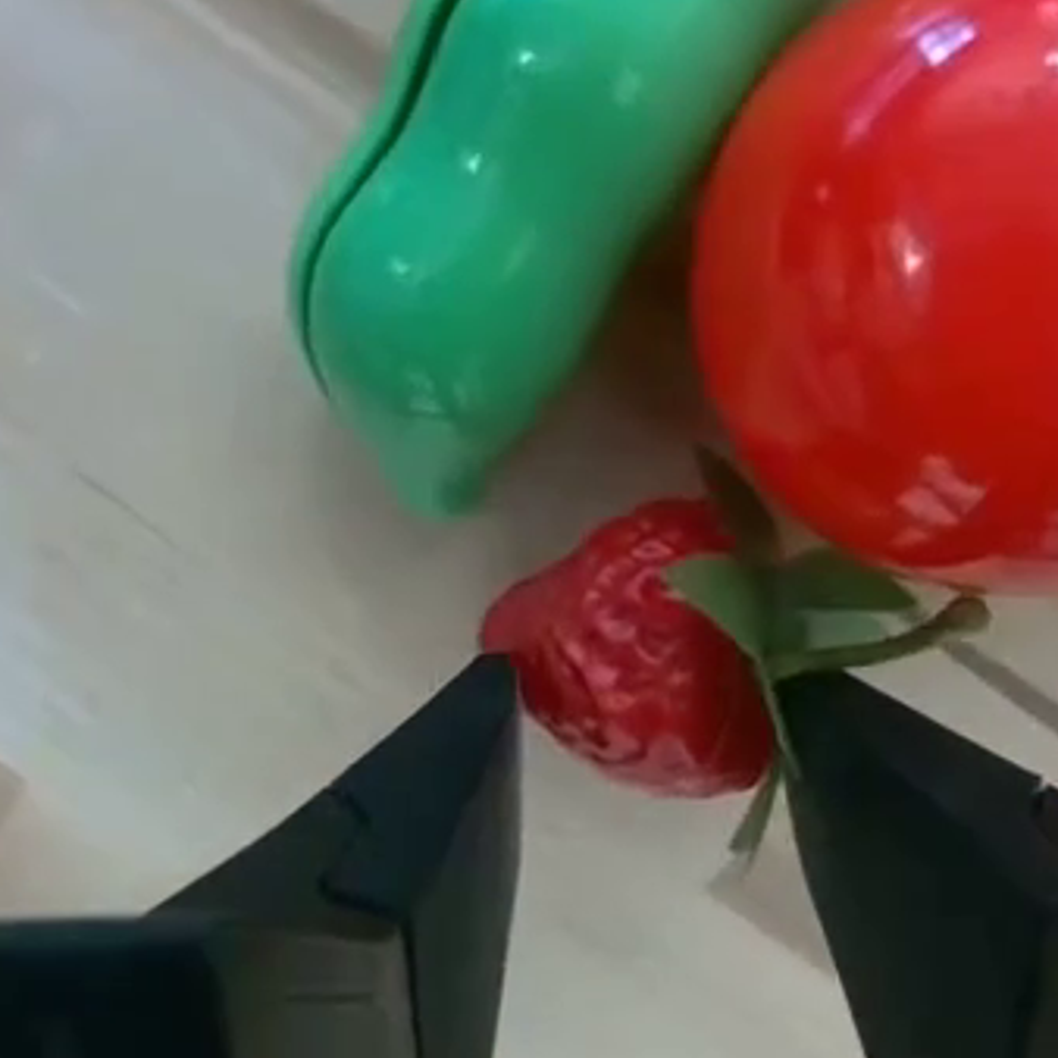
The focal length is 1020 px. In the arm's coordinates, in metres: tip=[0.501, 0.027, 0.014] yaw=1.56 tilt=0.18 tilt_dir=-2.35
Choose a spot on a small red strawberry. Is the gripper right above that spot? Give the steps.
Small red strawberry: pixel (633, 683)
Spot straight below the gripper: (684, 705)
Offset right in the picture ≈ -0.005 m
Offset up in the picture ≈ 0.003 m
Picture right, in the arm's axes = (cos(yaw), sin(yaw)) = (cos(1.56), sin(1.56)) = (0.011, 1.000)
Picture up, in the arm's axes = (-sin(yaw), cos(yaw)) = (-1.000, 0.011)
Move = offset right * picture right + offset up * picture up = -0.005 * (0.011, 1.000) + 0.003 * (-1.000, 0.011) = (-0.003, -0.005) m
Goal = tip + move = (0.501, 0.027) + (-0.003, -0.005) = (0.498, 0.022) m
Length of the move = sqrt((-0.003)^2 + (-0.005)^2) = 0.006 m
Lined up (within 0.02 m)? 0.006 < 0.02, so yes
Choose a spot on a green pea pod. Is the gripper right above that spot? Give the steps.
Green pea pod: pixel (521, 198)
Spot straight below the gripper: (684, 705)
Offset right in the picture ≈ -0.015 m
Offset up in the picture ≈ 0.051 m
Picture right, in the arm's axes = (cos(yaw), sin(yaw)) = (cos(1.56), sin(1.56)) = (0.011, 1.000)
Picture up, in the arm's axes = (-sin(yaw), cos(yaw)) = (-1.000, 0.011)
Move = offset right * picture right + offset up * picture up = -0.015 * (0.011, 1.000) + 0.051 * (-1.000, 0.011) = (-0.051, -0.014) m
Goal = tip + move = (0.501, 0.027) + (-0.051, -0.014) = (0.450, 0.013) m
Length of the move = sqrt((-0.051)^2 + (-0.014)^2) = 0.053 m
Lined up (within 0.02 m)? 0.053 >= 0.02, so no
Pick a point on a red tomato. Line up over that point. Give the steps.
Red tomato: pixel (1025, 264)
Spot straight below the gripper: (684, 705)
Offset right in the picture ≈ 0.026 m
Offset up in the picture ≈ 0.045 m
Picture right, in the arm's axes = (cos(yaw), sin(yaw)) = (cos(1.56), sin(1.56)) = (0.011, 1.000)
Picture up, in the arm's axes = (-sin(yaw), cos(yaw)) = (-1.000, 0.011)
Move = offset right * picture right + offset up * picture up = 0.026 * (0.011, 1.000) + 0.045 * (-1.000, 0.011) = (-0.045, 0.026) m
Goal = tip + move = (0.501, 0.027) + (-0.045, 0.026) = (0.456, 0.053) m
Length of the move = sqrt((-0.045)^2 + 0.026^2) = 0.052 m
Lined up to begin with (within 0.02 m)? 0.052 >= 0.02, so no
